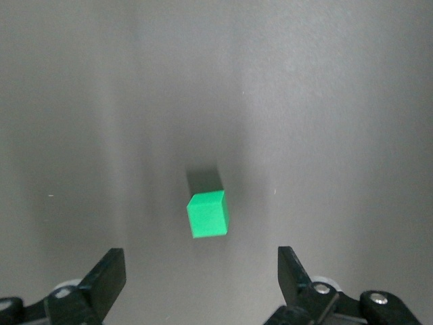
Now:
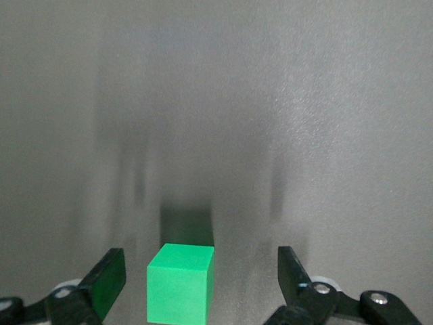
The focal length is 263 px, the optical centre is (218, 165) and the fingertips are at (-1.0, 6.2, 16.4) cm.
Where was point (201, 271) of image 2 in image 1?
[218, 203]
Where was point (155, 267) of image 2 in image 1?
[191, 206]
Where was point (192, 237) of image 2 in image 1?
[209, 186]
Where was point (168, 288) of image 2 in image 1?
[201, 216]
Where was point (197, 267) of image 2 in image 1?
[215, 200]
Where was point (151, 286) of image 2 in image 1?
[192, 217]
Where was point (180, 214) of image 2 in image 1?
[199, 174]
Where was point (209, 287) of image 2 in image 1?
[225, 211]
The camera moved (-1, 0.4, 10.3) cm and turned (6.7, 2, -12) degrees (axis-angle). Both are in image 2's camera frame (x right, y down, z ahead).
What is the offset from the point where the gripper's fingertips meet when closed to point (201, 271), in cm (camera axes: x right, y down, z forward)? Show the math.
Match in image 1: (218, 203)
Lens distortion: small
Corrected for the turn = (218, 203) rotated by (-6.7, -2, 12) degrees = (197, 233)
Shift in y = 233 − 271 = -38 px
Pixels from centre = 233 − 165 = 68 px
Depth = (focal length × move down − pixels from centre × move ahead) ÷ shift = (263 × 0.4 − 68 × 10.3) ÷ (-38) = (105.2 − 700.4) ÷ (-38) = -595.2 ÷ (-38) = 15.7 cm
Right of the camera = (x − centre x) × depth ÷ focal length = (201 − 218) × 15.7 ÷ 263 = -1.0 cm
Down from the camera = (y − centre y) × depth ÷ focal length = (271 − 165) × 15.7 ÷ 263 = 6.3 cm
From the fingertips = (right, down, depth) − fingertips = (-1.0, 6.3, 15.7) − (-1.0, 6.2, 16.4) = (0.0, 0.1, -0.7) cm
Would the fingertips close on that exact spot? yes
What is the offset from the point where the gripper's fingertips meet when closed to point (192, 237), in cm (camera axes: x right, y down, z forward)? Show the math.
Match in image 1: (209, 186)
Lens distortion: small
Corrected for the turn = (209, 186) rotated by (-6.7, -2, 12) degrees = (192, 214)
Shift in y = 214 − 237 = -23 px
Pixels from centre = 214 − 165 = 49 px
Depth = (focal length × move down − pixels from centre × move ahead) ÷ shift = (263 × 0.4 − 49 × 10.3) ÷ (-23) = (105.2 − 504.7) ÷ (-23) = -399.5 ÷ (-23) = 17.4 cm
Right of the camera = (x − centre x) × depth ÷ focal length = (192 − 218) × 17.4 ÷ 263 = -1.7 cm
Down from the camera = (y − centre y) × depth ÷ focal length = (237 − 165) × 17.4 ÷ 263 = 4.8 cm
From the fingertips = (right, down, depth) − fingertips = (-1.7, 4.8, 17.4) − (-1.0, 6.2, 16.4) = (-0.7, -1.4, 1.0) cm
Would the fingertips close on that exact spot? maybe
